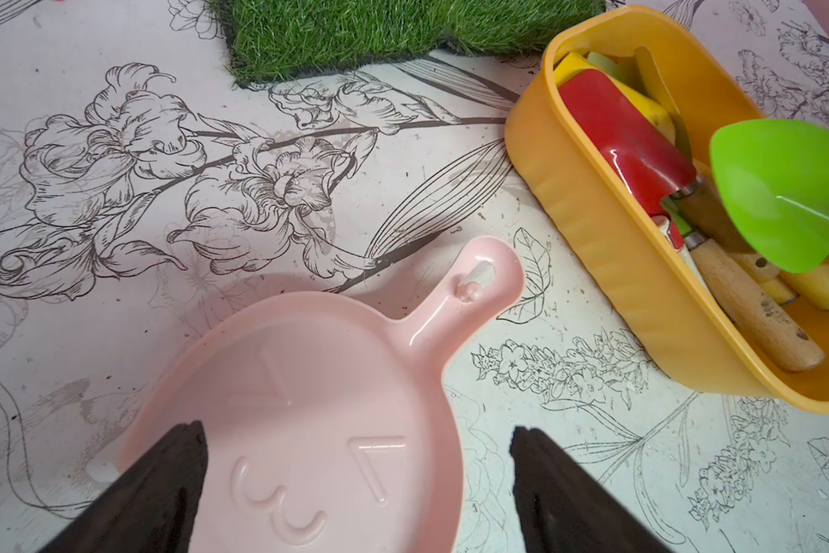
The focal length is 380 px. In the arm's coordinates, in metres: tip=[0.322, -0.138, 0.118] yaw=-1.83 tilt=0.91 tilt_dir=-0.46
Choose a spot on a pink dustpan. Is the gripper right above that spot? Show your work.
Pink dustpan: at (304, 398)
Where the gripper would land: (308, 431)
Error right in the image: about -0.003 m
Error up in the image: about 0.014 m
Image right, in the arm's axes = (cos(yaw), sin(yaw)) = (cos(-1.83), sin(-1.83)) = (-0.256, -0.967)
Image up, in the arm's axes = (-sin(yaw), cos(yaw)) = (0.967, -0.256)
Move = error right * image right + error up * image up = -0.003 * (-0.256, -0.967) + 0.014 * (0.967, -0.256) = (0.014, -0.001) m
Target = tip + move = (0.322, -0.138) + (0.014, -0.001) = (0.336, -0.139) m
Length of the move = sqrt(0.014^2 + (-0.001)^2) = 0.014 m
Lined up (within 0.02 m)? 0.014 < 0.02, so yes
